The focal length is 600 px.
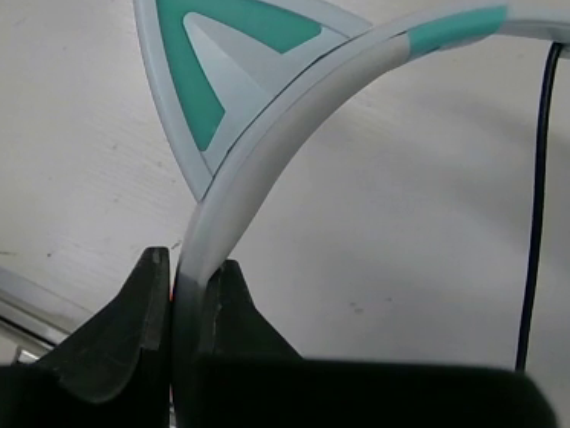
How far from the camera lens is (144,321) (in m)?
0.097

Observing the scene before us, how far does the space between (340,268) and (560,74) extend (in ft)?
0.562

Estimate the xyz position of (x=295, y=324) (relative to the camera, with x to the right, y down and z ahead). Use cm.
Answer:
(0.6, 7.2, 39.5)

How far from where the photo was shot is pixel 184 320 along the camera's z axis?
11.4 centimetres

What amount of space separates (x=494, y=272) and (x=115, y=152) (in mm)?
250

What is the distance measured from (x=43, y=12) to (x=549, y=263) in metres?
0.354

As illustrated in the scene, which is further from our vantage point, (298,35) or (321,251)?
(321,251)

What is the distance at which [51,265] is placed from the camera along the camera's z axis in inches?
15.69

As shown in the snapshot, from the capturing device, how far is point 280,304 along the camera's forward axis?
1.291 feet

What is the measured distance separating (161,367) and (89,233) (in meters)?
0.328

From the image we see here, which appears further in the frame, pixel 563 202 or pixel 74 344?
pixel 563 202

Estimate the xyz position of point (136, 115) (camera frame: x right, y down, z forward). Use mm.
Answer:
(-96, -64, 380)

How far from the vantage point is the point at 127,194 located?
0.389 meters

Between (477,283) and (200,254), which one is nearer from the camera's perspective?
(200,254)

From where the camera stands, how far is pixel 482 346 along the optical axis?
38.9 cm

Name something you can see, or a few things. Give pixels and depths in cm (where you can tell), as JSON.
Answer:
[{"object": "pale headband", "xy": [341, 71], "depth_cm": 11.7}, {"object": "thin black cable", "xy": [535, 208]}]

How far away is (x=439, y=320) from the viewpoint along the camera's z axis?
1.273 feet

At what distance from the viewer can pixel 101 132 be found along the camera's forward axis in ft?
1.258
